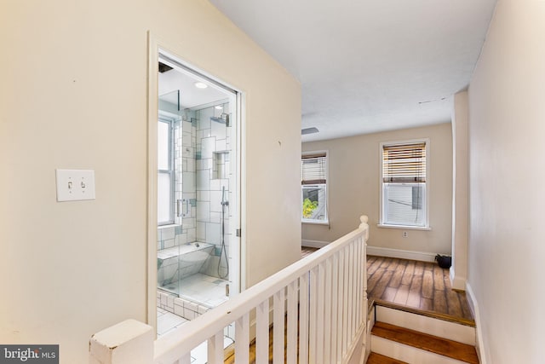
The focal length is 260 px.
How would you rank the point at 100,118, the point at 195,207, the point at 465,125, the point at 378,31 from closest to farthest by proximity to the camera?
the point at 100,118 < the point at 378,31 < the point at 465,125 < the point at 195,207

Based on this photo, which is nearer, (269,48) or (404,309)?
(269,48)

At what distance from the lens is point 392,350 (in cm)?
240

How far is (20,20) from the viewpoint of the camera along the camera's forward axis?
872 millimetres

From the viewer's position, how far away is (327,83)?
2678 millimetres

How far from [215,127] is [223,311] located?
9.44 ft

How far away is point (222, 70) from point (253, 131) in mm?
478

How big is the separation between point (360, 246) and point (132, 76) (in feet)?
6.25

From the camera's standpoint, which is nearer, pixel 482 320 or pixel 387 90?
pixel 482 320

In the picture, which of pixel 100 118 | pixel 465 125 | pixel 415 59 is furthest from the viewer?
pixel 465 125

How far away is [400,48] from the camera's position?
6.63 feet

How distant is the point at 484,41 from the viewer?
6.16ft

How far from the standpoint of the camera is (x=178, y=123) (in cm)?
328

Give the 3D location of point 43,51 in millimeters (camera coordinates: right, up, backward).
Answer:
(-805, 457, -917)

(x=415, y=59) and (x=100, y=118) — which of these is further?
(x=415, y=59)

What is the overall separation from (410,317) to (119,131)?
2880mm

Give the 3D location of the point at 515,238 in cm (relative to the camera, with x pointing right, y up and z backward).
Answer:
(113, -26, -121)

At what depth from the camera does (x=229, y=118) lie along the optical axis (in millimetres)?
2037

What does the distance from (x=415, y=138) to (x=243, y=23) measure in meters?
3.68

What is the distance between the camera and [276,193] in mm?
2248

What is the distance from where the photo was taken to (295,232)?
2521 millimetres

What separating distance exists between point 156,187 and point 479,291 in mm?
2577

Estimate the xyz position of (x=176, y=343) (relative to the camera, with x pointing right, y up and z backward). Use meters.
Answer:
(-0.21, -0.35, -0.56)
